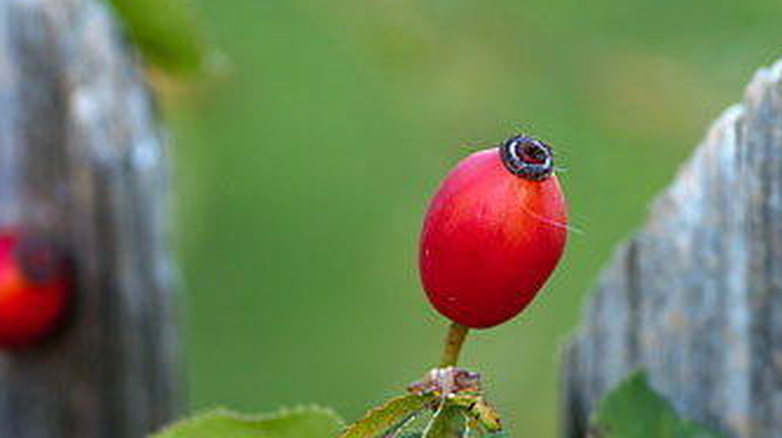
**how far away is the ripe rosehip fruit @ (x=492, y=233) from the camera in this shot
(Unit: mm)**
234 millimetres or so.

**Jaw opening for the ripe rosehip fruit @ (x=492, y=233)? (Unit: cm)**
I'd say 1.3 centimetres.

